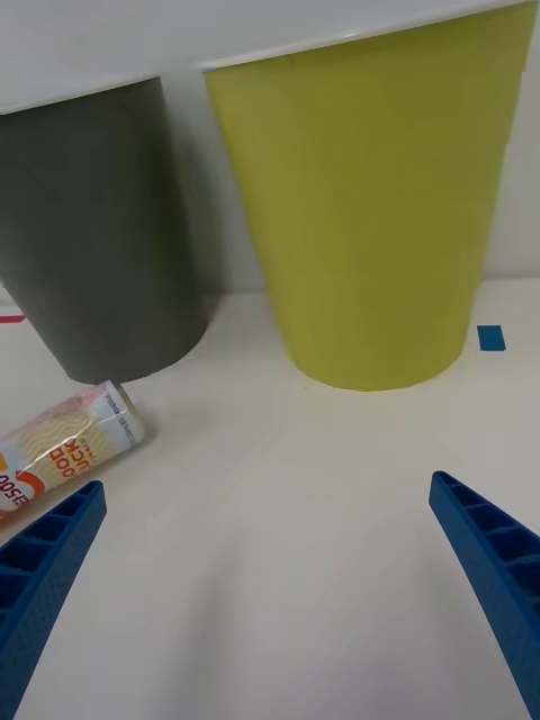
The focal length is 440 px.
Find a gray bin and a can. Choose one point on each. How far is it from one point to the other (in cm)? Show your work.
Gray bin: pixel (108, 243), depth ~ 33.4 cm
Can: pixel (66, 448), depth ~ 29.4 cm
Difference across the image ~ 14.8 cm
Depth difference = 33.4 - 29.4 = 4.0 cm
Straight-line distance = sqrt(difference across the image**2 + depth difference**2) = sqrt(14.8**2 + 4.0**2) = 15.3 cm
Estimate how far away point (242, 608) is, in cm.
22.8
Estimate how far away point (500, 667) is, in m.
0.189
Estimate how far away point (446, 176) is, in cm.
24.1
